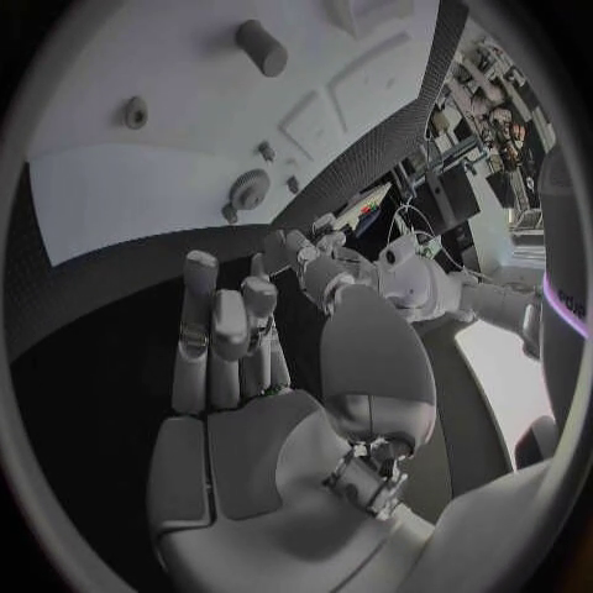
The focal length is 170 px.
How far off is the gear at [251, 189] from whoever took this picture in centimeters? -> 20.0
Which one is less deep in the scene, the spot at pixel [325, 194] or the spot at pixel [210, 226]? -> spot at pixel [210, 226]
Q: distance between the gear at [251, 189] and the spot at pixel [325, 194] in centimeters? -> 30.2
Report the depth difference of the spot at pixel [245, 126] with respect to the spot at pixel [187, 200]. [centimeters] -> -3.5
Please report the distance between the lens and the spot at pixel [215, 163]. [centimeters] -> 14.1
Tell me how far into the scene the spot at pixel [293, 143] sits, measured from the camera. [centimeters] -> 18.4
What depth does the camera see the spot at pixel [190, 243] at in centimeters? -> 24.1
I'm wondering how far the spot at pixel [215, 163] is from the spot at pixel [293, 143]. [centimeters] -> 10.4
